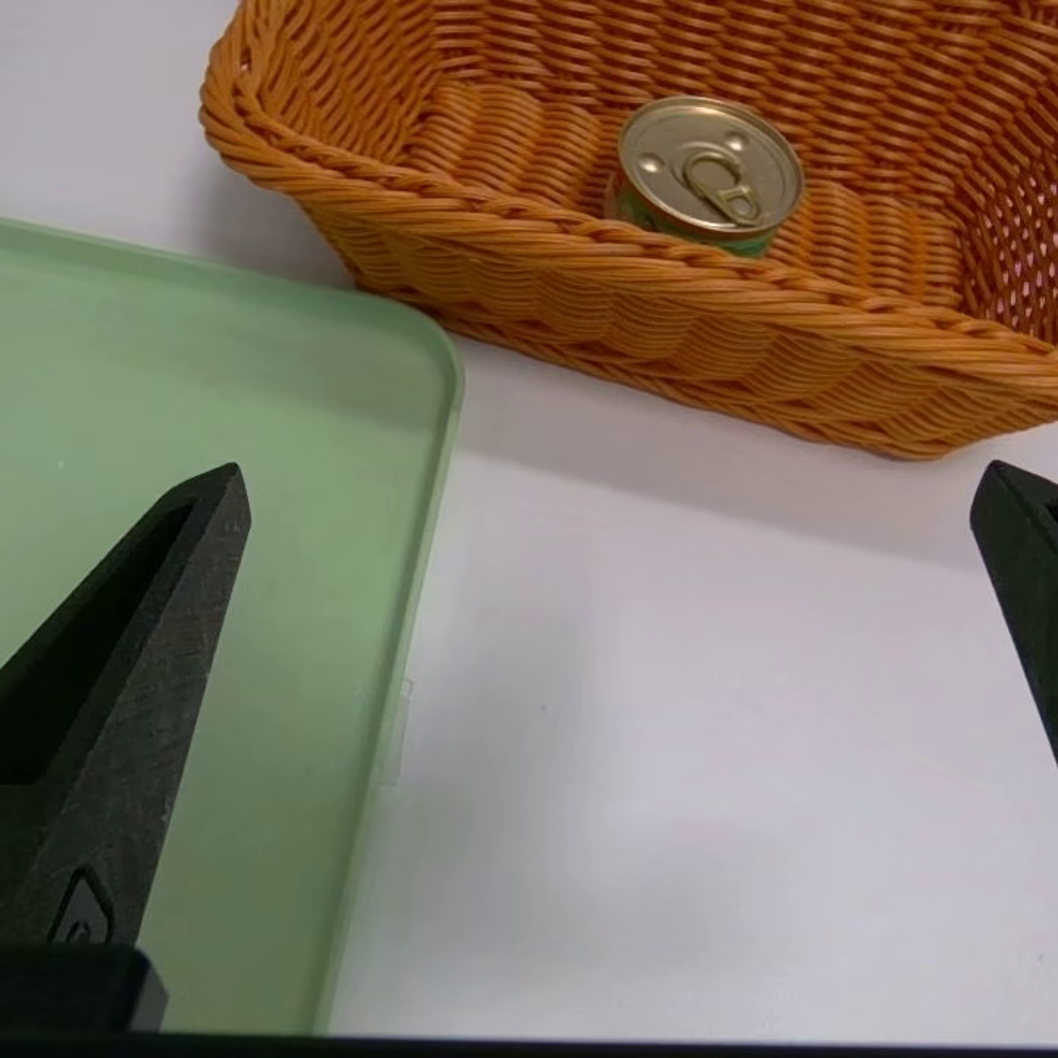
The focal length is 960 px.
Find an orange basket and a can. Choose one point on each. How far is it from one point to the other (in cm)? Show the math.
Orange basket: pixel (1042, 166), depth ≈ 35.9 cm
Can: pixel (710, 171), depth ≈ 33.3 cm
Difference in the image plane ≈ 13.2 cm
Depth difference = 35.9 − 33.3 = 2.6 cm
Distance = √(difference in the image plane² + depth difference²) = √(13.2² + 2.6²) = 13.5 cm
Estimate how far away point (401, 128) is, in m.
0.366
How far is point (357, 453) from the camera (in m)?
0.308
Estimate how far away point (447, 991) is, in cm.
23.6
